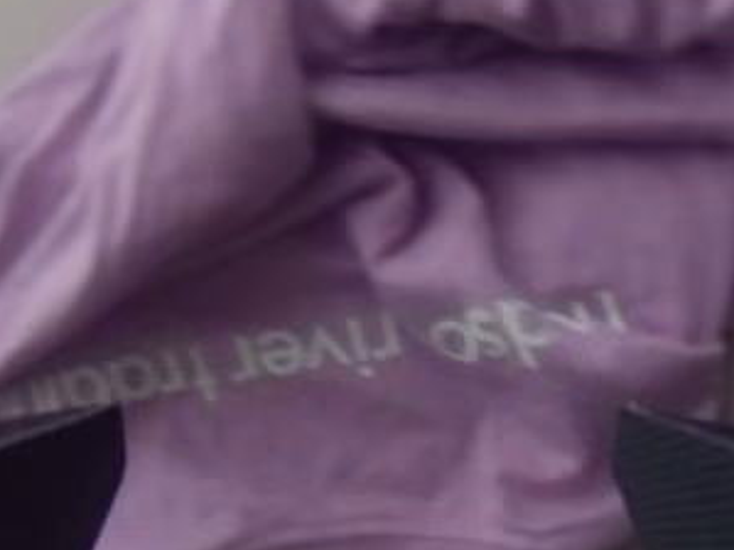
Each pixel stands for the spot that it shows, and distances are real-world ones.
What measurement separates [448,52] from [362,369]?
8.7cm

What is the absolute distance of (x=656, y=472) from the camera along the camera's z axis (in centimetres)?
9.9

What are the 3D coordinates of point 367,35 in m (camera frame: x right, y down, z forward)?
(0.000, -0.063, 0.216)

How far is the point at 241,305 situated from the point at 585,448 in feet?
0.330

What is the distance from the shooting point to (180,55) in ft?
0.704

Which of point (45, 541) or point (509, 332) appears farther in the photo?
point (509, 332)

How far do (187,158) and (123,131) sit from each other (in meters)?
0.024

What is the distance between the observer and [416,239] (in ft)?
0.733

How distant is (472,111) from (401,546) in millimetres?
119

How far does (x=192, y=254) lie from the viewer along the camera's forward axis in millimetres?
224

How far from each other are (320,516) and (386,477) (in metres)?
0.022

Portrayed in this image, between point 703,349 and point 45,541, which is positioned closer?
point 45,541

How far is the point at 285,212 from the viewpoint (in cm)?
22.5

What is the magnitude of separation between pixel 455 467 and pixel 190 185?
103 mm

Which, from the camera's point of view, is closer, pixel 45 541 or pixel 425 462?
pixel 45 541

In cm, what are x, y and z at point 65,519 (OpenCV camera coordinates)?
(-3.5, 2.9, 9.3)

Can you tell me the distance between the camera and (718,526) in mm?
84

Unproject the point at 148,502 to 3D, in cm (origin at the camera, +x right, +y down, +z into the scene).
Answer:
(-6.3, 6.6, 23.3)

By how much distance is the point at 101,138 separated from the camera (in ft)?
0.741

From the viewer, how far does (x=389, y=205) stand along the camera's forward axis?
0.731 ft

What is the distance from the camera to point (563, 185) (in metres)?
0.224
